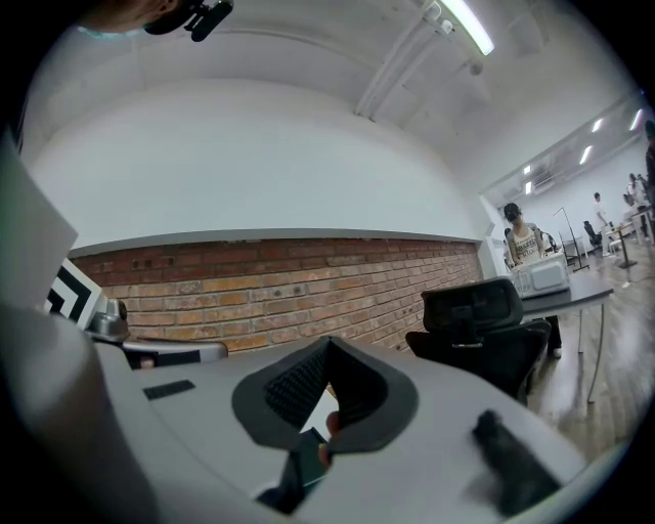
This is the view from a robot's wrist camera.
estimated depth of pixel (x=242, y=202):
54.1cm
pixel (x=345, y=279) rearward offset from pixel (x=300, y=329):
15.3cm
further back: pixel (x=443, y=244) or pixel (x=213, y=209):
pixel (x=443, y=244)
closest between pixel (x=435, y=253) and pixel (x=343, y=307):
pixel (x=343, y=307)
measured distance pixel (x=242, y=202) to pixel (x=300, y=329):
57.3cm
